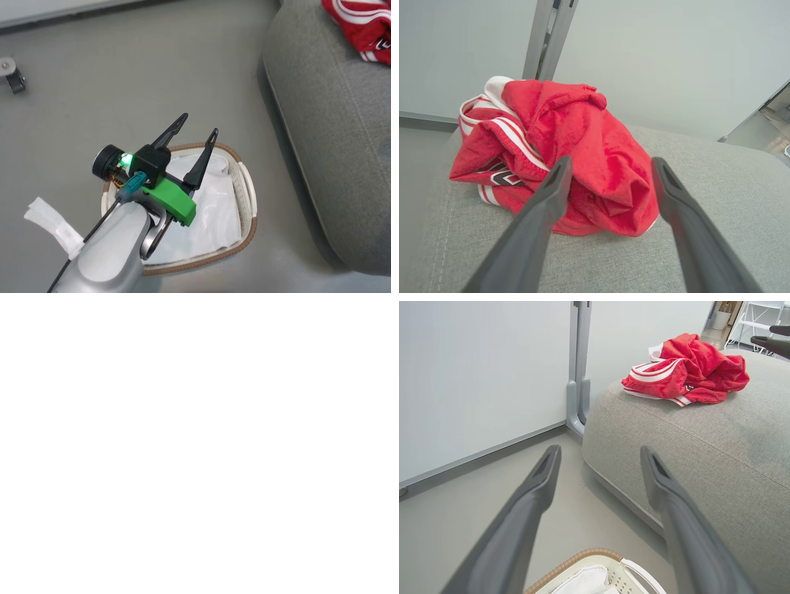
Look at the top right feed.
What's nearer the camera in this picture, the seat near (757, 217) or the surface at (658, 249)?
surface at (658, 249)

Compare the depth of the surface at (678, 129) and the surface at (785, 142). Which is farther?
surface at (785, 142)

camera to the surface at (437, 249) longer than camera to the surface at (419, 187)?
Nope

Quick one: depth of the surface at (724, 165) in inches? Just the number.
17.8

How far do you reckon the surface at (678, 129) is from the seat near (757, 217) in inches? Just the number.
22.2

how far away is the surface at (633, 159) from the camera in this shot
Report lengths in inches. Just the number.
7.8

